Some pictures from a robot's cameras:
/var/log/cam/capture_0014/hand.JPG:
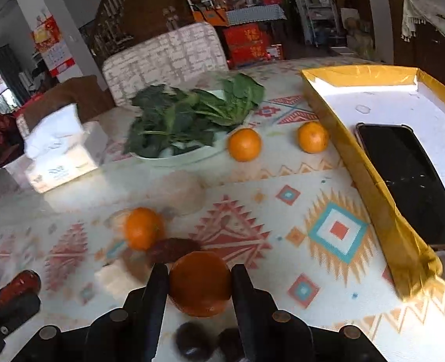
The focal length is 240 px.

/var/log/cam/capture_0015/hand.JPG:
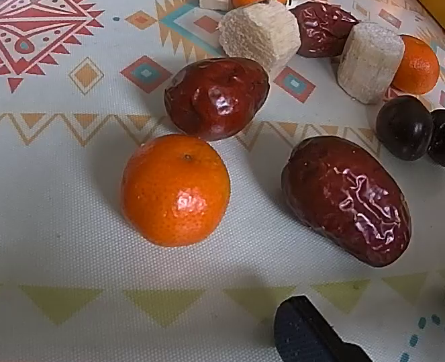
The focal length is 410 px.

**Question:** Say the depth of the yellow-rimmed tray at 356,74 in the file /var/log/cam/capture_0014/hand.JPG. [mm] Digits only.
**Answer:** 296

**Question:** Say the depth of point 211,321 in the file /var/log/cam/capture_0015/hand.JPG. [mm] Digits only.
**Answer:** 117

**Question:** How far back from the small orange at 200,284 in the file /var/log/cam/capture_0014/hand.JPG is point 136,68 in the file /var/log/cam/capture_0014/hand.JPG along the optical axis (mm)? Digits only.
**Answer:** 604

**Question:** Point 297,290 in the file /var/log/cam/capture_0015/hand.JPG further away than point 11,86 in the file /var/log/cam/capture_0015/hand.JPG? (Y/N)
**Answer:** N

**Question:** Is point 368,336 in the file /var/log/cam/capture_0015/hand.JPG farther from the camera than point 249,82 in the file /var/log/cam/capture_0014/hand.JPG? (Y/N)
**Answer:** N

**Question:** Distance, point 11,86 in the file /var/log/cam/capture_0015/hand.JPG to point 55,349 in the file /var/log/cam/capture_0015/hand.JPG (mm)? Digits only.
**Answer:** 109

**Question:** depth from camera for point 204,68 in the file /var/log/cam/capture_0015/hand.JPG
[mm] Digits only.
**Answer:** 138

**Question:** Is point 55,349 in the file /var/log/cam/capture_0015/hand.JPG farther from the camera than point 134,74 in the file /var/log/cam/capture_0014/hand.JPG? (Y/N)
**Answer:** N

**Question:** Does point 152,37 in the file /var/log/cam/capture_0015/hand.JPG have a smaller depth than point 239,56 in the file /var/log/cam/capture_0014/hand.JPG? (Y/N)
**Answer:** Y

